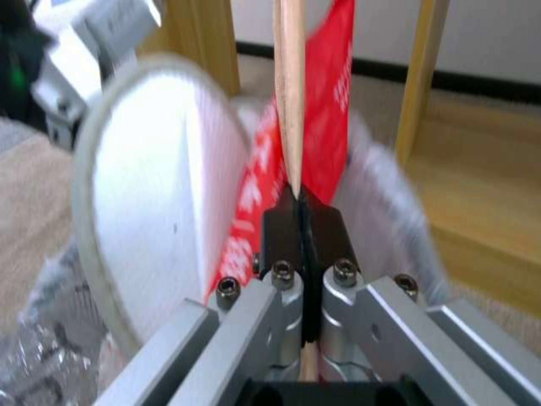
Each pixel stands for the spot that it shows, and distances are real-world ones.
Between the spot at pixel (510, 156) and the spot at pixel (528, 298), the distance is 9 inches.
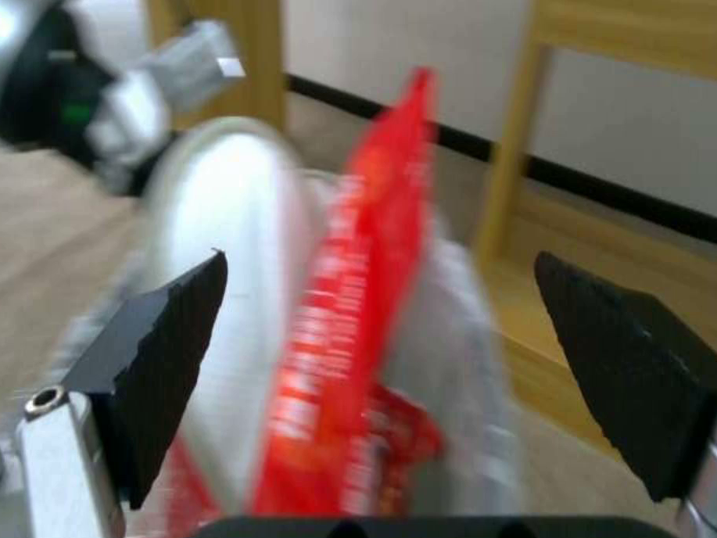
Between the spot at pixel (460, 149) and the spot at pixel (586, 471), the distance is 30 inches.
